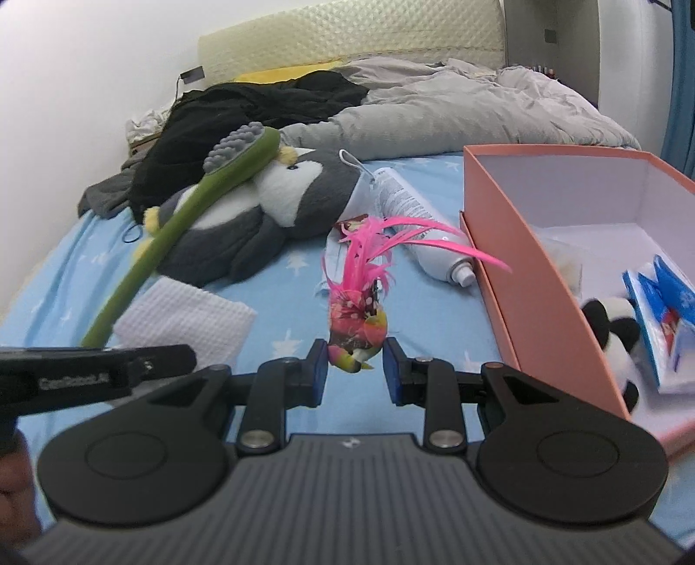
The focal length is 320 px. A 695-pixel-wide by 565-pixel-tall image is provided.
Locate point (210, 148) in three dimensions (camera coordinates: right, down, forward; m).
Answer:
(-0.277, -0.230, 0.548)

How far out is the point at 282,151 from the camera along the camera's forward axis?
392 millimetres

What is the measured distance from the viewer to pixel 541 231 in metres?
0.373

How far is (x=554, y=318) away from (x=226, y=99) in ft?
2.299

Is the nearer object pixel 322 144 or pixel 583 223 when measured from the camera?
pixel 583 223

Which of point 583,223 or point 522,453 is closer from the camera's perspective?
point 522,453

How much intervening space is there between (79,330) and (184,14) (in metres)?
2.070

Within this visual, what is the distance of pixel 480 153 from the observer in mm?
326

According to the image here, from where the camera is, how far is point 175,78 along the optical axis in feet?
5.246

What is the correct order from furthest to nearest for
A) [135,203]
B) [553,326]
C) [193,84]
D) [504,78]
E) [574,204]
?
1. [193,84]
2. [504,78]
3. [135,203]
4. [574,204]
5. [553,326]

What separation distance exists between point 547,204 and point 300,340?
342 mm

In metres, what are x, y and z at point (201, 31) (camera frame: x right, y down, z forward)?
(-0.947, -1.475, 1.438)

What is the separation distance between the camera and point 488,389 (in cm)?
7.9

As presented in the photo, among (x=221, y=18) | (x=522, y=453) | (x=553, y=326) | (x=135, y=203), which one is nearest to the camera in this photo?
(x=522, y=453)

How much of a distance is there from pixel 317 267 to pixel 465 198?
19.5 centimetres

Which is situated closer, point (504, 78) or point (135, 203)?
point (135, 203)

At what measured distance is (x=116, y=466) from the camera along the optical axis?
3.8 centimetres

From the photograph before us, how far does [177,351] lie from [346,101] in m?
0.762

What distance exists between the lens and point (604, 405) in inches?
3.74

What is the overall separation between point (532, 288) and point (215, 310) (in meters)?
0.207

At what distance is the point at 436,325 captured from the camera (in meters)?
0.291

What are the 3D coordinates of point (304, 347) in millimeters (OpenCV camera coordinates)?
(-46, 74, 293)

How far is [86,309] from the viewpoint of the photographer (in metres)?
0.371
